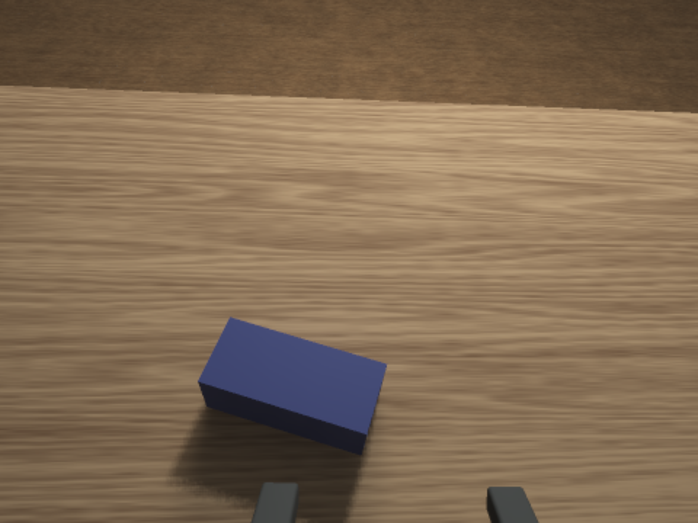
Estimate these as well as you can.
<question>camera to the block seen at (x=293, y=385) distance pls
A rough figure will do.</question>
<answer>~26 centimetres</answer>
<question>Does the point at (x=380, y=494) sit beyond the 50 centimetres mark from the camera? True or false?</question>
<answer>false</answer>
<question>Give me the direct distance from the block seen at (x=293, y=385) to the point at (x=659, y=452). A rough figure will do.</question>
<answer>~18 centimetres</answer>
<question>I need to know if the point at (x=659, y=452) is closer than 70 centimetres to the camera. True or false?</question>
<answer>true</answer>
